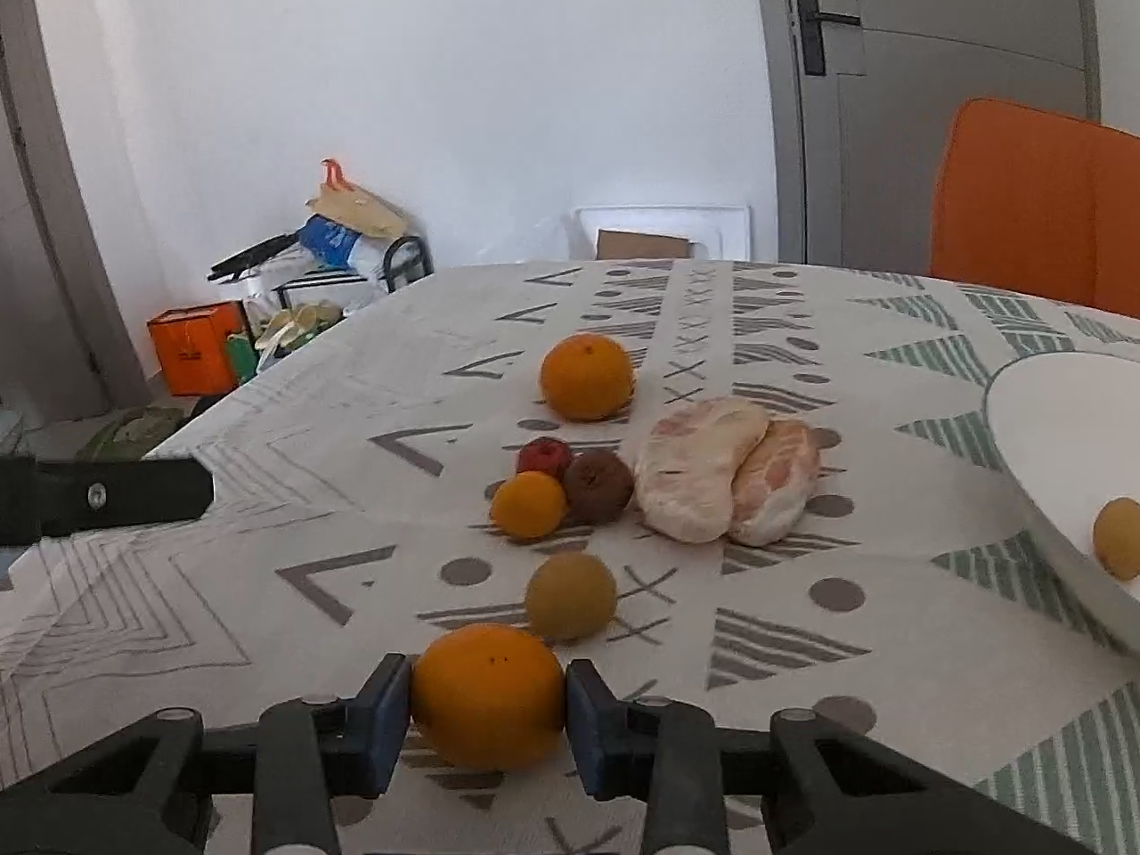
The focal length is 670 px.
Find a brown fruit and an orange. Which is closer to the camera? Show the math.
Brown fruit: at (569, 600), depth ≈ 18.9 cm
Orange: at (484, 680), depth ≈ 12.3 cm
Comparison: 12.3 < 18.9
Answer: orange
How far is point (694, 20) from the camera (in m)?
1.201
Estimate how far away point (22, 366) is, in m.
2.349
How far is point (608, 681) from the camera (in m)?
0.182
